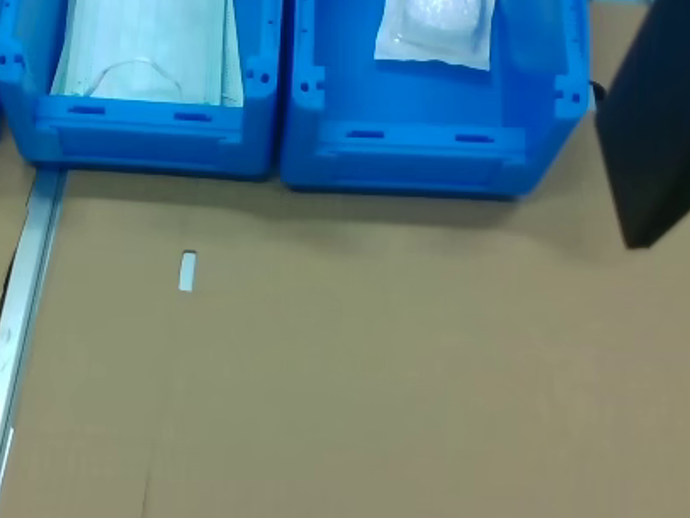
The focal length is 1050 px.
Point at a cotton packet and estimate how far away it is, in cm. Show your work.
Pixel: (439, 5)
Endpoints: (384, 5), (491, 17)
Size in the image = sqrt((491 - 384)^2 + (17 - 5)^2) = 108 px
Physical size: about 6.7 cm
Distance = focal length * physical size / size in the image = 1050 * 6.7 / 108 = 65.1 cm
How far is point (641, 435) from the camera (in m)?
0.547
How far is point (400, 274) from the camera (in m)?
0.600
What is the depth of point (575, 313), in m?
0.587
